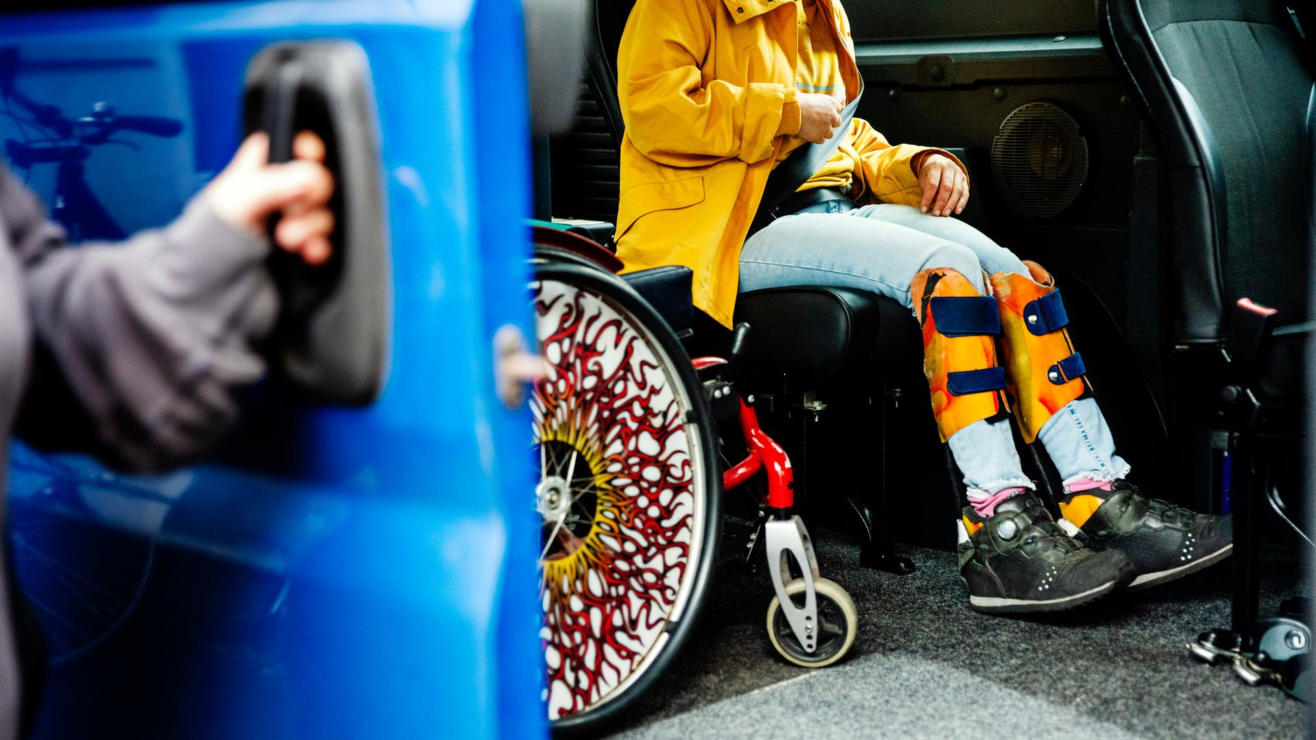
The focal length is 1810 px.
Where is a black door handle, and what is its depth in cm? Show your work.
Position in the image: (361, 252)
Endpoints: (313, 41), (345, 402)
Size in pixels = √((345 - 313)² + (402 - 41)²) = 362 px
Real size ≈ 29.2 cm
Distance from the camera = focal length · real size / size in pixels = 1810 · 29.2 / 362 = 146.0 cm
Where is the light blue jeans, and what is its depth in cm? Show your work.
Position in the image: (890, 274)
Endpoints: (806, 208), (1111, 479)
Size in pixels = √((1111 - 806)² + (479 - 208)²) = 408 px
Real size ≈ 57.0 cm
Distance from the camera = focal length · real size / size in pixels = 1810 · 57.0 / 408 = 252.9 cm
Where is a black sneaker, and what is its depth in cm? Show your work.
Position in the image: (1032, 561)
Endpoints: (959, 545), (1127, 582)
Size in pixels = √((1127 - 959)² + (582 - 545)²) = 172 px
Real size ≈ 23.1 cm
Distance from the camera = focal length · real size / size in pixels = 1810 · 23.1 / 172 = 243.1 cm
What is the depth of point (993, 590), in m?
2.470
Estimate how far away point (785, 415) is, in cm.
265.1
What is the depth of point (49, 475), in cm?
160.5
